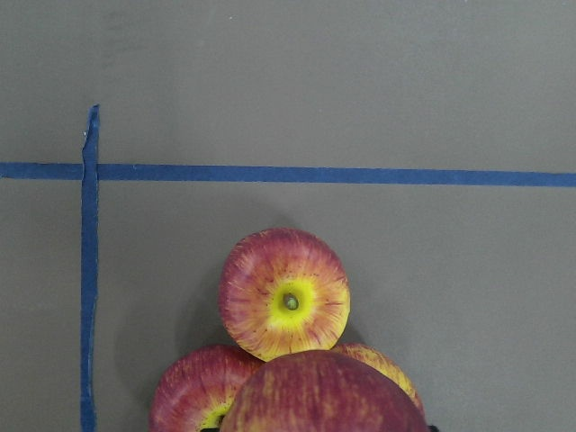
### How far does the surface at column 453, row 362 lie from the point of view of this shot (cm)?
27.3 centimeters

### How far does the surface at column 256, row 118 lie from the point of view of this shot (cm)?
25.6 centimeters

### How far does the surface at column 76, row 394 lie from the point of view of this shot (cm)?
24.8 centimeters

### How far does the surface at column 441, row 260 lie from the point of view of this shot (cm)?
27.1 centimeters

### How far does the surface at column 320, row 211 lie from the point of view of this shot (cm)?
26.1 centimeters

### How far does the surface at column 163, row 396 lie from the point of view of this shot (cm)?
20.5 centimeters

